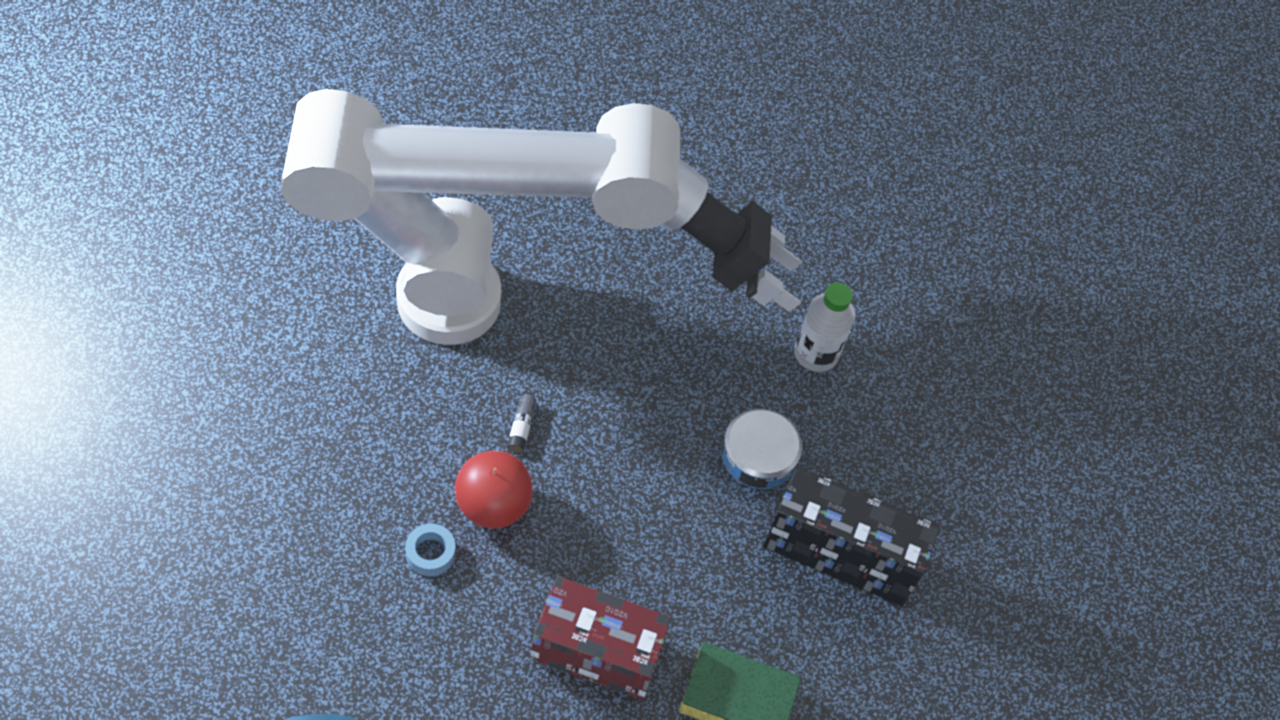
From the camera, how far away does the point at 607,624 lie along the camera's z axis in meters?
1.515

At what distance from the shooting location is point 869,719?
1563mm

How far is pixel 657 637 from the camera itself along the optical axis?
1.513 m

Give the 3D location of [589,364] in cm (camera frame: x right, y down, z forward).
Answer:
(-5.7, 0.5, 174.6)

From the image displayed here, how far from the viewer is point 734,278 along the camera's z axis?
1.661 m

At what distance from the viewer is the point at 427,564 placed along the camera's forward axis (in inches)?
62.22

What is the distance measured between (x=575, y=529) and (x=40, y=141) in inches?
31.51

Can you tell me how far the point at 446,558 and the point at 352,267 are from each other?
390 mm

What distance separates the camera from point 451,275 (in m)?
1.635

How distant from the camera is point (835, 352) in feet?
5.712

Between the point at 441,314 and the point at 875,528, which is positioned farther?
the point at 441,314

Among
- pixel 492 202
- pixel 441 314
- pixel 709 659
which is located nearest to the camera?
pixel 709 659

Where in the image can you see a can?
(761, 448)

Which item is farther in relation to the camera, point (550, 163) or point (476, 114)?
point (476, 114)

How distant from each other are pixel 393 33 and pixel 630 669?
0.914 metres

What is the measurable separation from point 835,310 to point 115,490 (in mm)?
787

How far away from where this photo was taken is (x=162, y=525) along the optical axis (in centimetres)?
159.3

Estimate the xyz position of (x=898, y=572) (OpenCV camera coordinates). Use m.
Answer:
(0.264, 0.217, 1.574)
